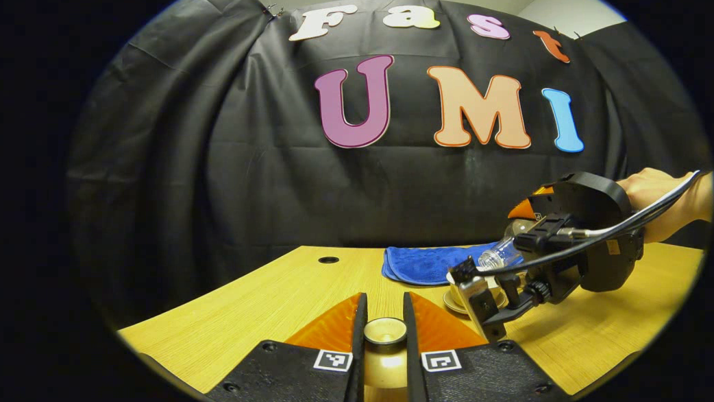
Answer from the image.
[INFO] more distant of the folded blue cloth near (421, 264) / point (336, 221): point (336, 221)
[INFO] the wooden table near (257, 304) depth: 27.0 cm
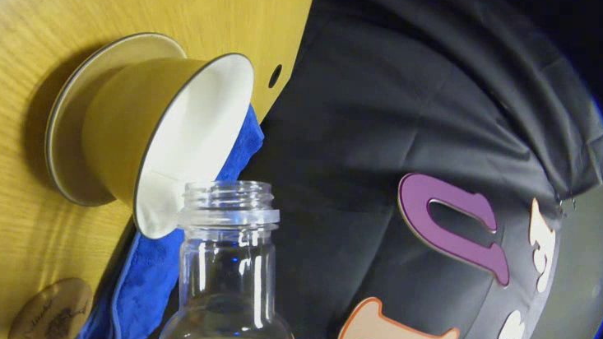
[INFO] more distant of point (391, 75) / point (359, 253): point (391, 75)
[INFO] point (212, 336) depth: 7.3 cm
